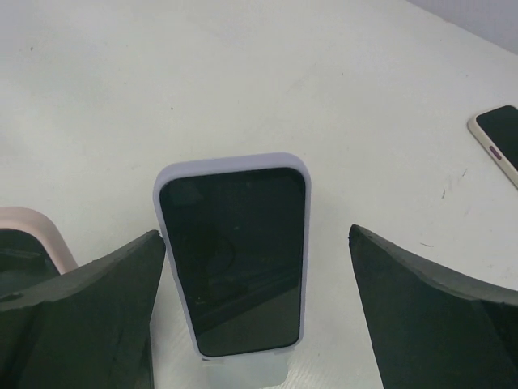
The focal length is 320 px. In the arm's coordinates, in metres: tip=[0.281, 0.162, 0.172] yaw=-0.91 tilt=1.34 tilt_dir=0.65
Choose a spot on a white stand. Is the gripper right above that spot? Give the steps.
White stand: pixel (265, 369)
Where the gripper would land: (255, 246)
Offset right in the picture ≈ 0.016 m
Offset up in the picture ≈ -0.061 m
Picture right, in the arm's axes = (cos(yaw), sin(yaw)) = (cos(-0.91), sin(-0.91)) = (0.614, -0.790)
Picture up, in the arm's axes = (-sin(yaw), cos(yaw)) = (0.790, 0.614)
Move = offset right * picture right + offset up * picture up = 0.016 * (0.614, -0.790) + (-0.061) * (0.790, 0.614) = (-0.038, -0.050) m
Target = tip + move = (0.281, 0.162) + (-0.038, -0.050) = (0.243, 0.112) m
Length of the move = sqrt((-0.038)^2 + (-0.050)^2) = 0.063 m
Lined up (within 0.02 m)? 0.063 >= 0.02, so no
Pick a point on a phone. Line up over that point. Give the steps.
Phone: pixel (232, 215)
Where the gripper would land: (255, 246)
Offset right in the picture ≈ -0.012 m
Offset up in the picture ≈ 0.011 m
Picture right, in the arm's axes = (cos(yaw), sin(yaw)) = (cos(-0.91), sin(-0.91)) = (0.614, -0.790)
Picture up, in the arm's axes = (-sin(yaw), cos(yaw)) = (0.790, 0.614)
Move = offset right * picture right + offset up * picture up = -0.012 * (0.614, -0.790) + 0.011 * (0.790, 0.614) = (0.001, 0.016) m
Target = tip + move = (0.281, 0.162) + (0.001, 0.016) = (0.282, 0.178) m
Length of the move = sqrt(0.001^2 + 0.016^2) = 0.016 m
Lined up to begin with (within 0.02 m)? 0.016 < 0.02, so yes
